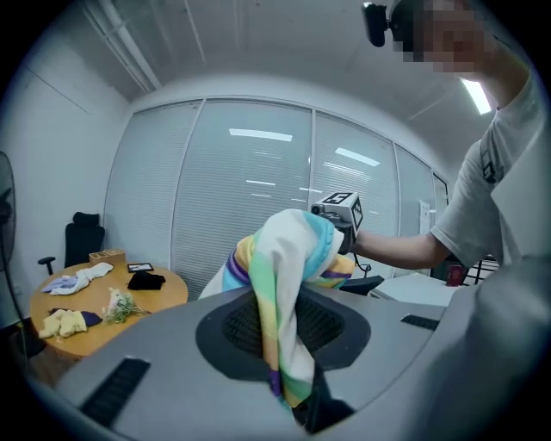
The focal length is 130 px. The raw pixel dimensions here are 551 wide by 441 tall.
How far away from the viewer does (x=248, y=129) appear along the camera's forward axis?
3.175 feet

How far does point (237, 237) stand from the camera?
37.02 inches

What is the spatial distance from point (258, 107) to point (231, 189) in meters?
0.842

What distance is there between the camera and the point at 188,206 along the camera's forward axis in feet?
2.965

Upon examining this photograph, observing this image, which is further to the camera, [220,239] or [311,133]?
[311,133]

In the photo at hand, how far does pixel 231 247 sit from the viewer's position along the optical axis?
93.3cm

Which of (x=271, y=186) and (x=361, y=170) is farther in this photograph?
(x=361, y=170)

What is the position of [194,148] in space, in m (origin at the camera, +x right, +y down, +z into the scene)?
(-0.701, -0.611, 0.914)

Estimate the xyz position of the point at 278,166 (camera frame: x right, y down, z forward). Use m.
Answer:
(0.015, -0.427, 0.987)

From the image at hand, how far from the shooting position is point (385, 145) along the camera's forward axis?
114.0 centimetres

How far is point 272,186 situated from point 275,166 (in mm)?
168

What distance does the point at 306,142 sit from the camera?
1.020 metres

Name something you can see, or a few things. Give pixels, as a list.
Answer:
- cloth (284, 284)

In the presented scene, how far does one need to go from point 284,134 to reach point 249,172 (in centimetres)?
46.5

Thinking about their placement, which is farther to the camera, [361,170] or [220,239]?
[361,170]

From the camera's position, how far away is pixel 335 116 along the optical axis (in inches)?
41.71

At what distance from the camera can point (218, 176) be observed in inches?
36.79

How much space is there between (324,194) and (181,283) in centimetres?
126.9
